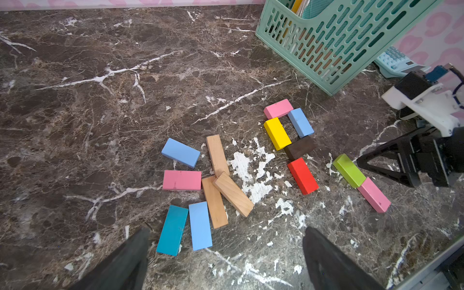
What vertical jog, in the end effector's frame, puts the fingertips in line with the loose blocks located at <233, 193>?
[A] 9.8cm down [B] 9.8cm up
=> A
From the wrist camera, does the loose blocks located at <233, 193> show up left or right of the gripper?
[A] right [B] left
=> A
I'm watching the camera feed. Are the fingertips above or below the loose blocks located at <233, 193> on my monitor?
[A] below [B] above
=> A
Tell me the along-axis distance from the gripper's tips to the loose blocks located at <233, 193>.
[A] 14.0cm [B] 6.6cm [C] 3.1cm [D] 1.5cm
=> A
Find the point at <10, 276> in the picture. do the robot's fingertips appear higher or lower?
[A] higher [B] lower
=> A
